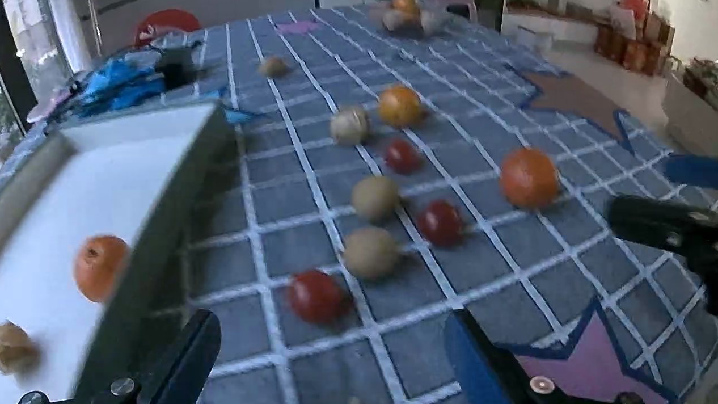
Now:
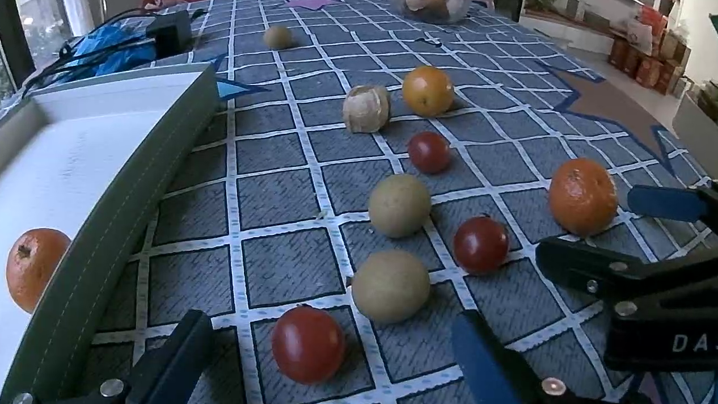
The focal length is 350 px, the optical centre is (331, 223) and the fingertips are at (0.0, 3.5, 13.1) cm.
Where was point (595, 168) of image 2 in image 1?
[539, 156]
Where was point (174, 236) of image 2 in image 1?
[206, 235]
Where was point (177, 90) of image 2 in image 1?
[192, 122]
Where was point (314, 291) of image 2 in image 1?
[316, 263]
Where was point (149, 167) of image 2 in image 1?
[182, 186]
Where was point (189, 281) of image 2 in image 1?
[222, 264]
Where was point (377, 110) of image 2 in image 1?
[358, 127]
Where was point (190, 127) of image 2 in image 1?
[209, 152]
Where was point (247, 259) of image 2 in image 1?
[264, 244]
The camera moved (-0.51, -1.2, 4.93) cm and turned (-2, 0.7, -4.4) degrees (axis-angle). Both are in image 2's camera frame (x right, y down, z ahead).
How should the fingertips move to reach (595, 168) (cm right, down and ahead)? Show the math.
Match in image 1: (539, 156)
Lens distortion: too large to triangulate
Depth by eye ≈ 13.6 cm
Right of the camera ≈ 13.2 cm
Down from the camera ≈ -2.8 cm
Offset = (right, down, depth) - fingertips = (13.2, -2.8, 13.6) - (0.0, 3.5, 13.1) = (13.2, -6.3, 0.5) cm
Would closing now pinch that exact spot? no
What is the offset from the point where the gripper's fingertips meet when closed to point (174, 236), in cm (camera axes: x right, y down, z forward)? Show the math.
Match in image 1: (206, 235)
Lens distortion: too large to triangulate
Depth by eye ≈ 14.8 cm
Right of the camera ≈ -7.2 cm
Down from the camera ≈ 0.6 cm
Offset = (right, down, depth) - fingertips = (-7.2, 0.6, 14.8) - (0.0, 3.5, 13.1) = (-7.2, -2.9, 1.7) cm
Would closing now pinch that exact spot? no
